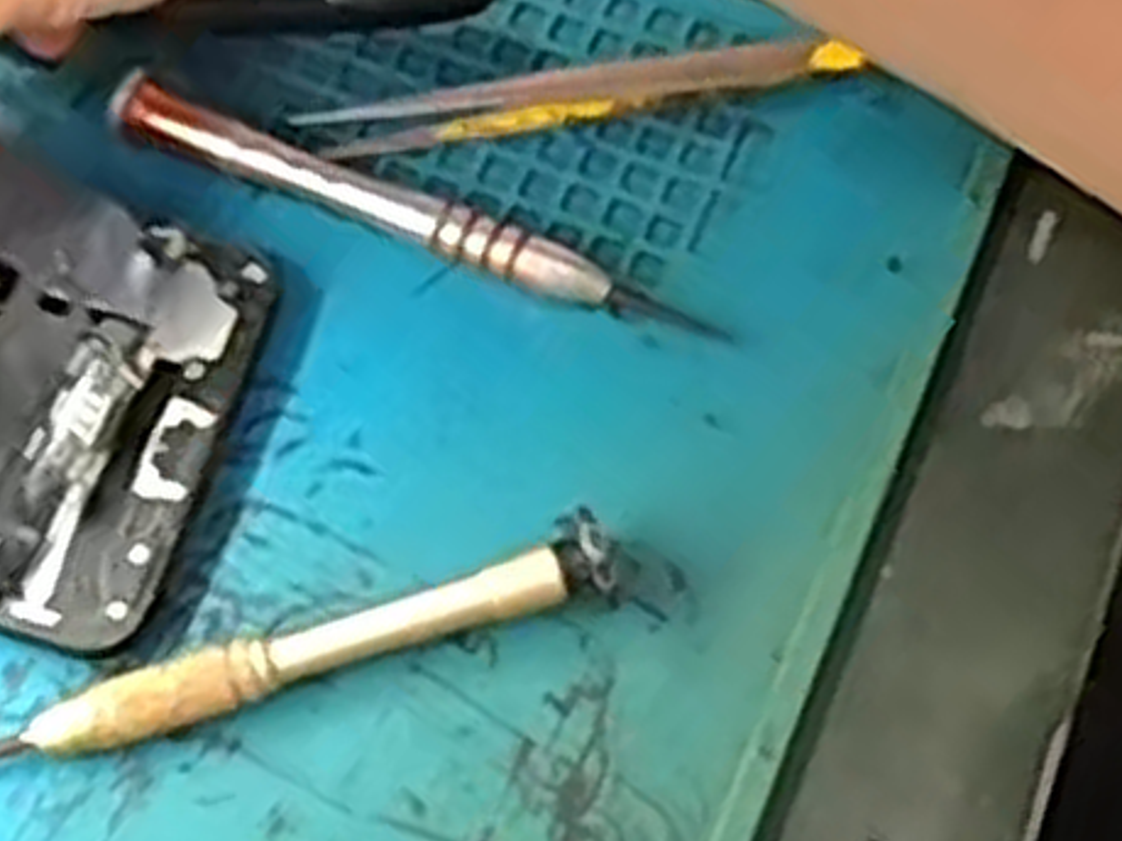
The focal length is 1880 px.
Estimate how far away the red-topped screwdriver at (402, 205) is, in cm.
32.7
